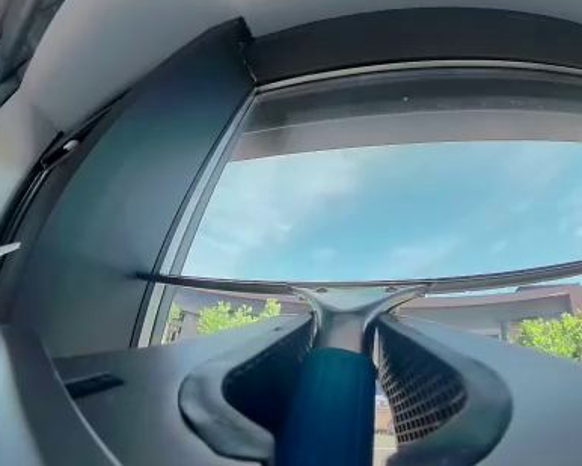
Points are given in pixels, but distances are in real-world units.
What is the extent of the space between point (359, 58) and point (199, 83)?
220 millimetres

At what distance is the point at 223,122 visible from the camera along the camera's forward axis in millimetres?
290

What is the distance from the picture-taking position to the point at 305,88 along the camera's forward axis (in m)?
0.317

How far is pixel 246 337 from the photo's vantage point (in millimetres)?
83

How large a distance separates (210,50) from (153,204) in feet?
0.667

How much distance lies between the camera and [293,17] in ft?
0.845

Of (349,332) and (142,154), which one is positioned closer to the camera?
(349,332)

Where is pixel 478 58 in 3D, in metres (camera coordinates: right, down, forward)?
(0.248, -0.245, 0.189)

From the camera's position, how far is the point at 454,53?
0.660 ft

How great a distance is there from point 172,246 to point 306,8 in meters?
0.358

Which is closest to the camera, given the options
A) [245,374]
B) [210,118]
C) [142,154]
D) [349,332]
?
[245,374]

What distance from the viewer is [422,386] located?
0.214 ft

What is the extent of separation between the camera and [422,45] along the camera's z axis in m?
0.215

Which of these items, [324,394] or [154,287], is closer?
[324,394]

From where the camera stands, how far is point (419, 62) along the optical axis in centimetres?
23.1

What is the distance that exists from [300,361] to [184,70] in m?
0.289

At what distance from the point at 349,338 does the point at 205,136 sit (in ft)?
0.879

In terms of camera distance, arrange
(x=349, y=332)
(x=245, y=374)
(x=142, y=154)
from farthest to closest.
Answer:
(x=142, y=154), (x=349, y=332), (x=245, y=374)

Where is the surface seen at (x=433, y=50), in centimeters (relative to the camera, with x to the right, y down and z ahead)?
(18.4, -25.3, 21.2)

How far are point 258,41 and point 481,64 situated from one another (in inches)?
13.37

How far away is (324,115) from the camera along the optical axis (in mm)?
333

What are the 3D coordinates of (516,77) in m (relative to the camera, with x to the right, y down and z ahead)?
(0.318, -0.227, 0.179)

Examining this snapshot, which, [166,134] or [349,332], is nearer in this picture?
[349,332]
